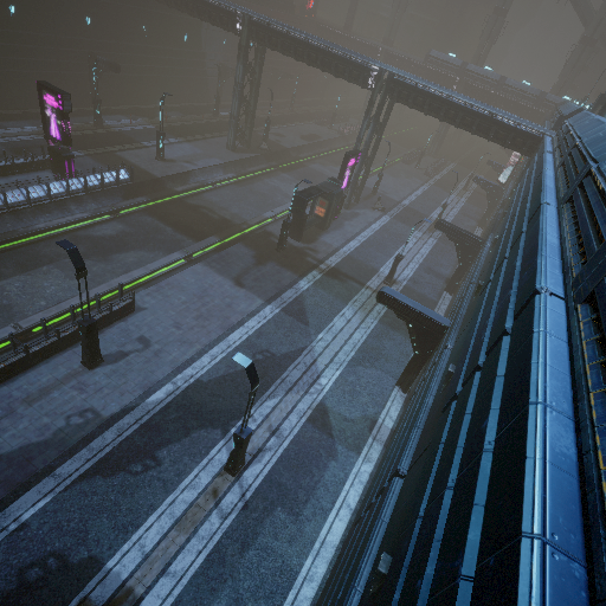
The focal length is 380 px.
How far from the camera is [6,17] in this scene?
100 ft

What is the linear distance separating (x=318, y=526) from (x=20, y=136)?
35.0 m

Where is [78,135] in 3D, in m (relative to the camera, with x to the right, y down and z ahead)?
(-18.88, -14.30, 33.52)

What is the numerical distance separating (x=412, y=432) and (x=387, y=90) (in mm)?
28263

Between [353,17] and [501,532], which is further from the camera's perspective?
[353,17]

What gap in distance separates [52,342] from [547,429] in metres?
18.0

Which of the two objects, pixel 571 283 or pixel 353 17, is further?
pixel 353 17

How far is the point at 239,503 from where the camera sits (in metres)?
13.9

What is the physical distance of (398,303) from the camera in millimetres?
17473

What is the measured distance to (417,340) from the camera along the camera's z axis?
17.8 m

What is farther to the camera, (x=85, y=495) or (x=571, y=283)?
(x=85, y=495)

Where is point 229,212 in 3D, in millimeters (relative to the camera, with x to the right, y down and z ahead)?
(-6050, -7636, 32154)

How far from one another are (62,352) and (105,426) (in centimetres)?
432

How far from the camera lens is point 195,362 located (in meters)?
18.2

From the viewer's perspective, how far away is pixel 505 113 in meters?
27.8

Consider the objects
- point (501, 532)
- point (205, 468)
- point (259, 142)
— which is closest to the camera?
point (501, 532)

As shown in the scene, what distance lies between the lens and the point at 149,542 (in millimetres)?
12483

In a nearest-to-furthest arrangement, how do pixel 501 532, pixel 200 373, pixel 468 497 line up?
pixel 501 532 → pixel 468 497 → pixel 200 373

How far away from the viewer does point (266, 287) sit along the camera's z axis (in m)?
23.8

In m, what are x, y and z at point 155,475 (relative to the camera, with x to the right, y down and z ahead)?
(-5.14, 6.08, 14.04)

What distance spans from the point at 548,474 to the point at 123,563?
13.1 metres

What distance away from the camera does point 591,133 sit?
13607 millimetres

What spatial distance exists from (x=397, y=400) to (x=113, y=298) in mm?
16101
